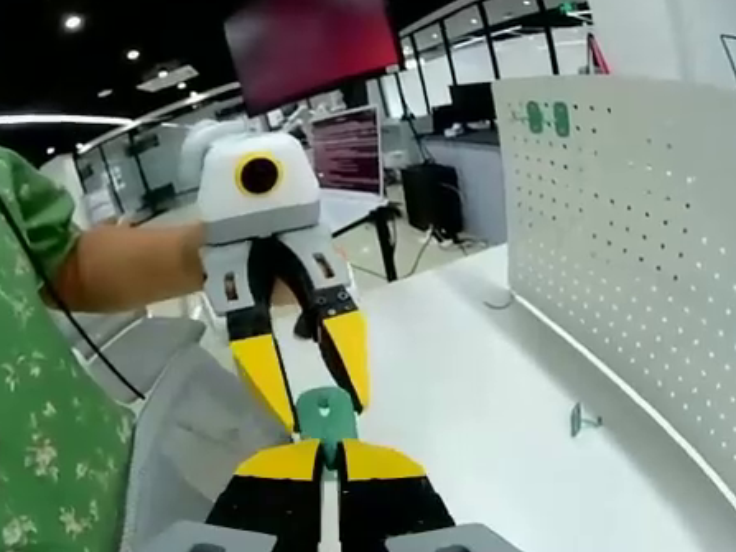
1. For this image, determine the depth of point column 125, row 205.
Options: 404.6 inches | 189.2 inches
189.2 inches
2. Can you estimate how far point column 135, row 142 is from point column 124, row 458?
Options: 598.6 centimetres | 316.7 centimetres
598.6 centimetres
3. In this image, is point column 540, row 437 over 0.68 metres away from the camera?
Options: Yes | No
No
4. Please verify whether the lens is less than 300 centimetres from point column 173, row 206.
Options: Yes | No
No
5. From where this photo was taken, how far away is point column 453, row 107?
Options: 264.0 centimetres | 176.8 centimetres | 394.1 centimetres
264.0 centimetres
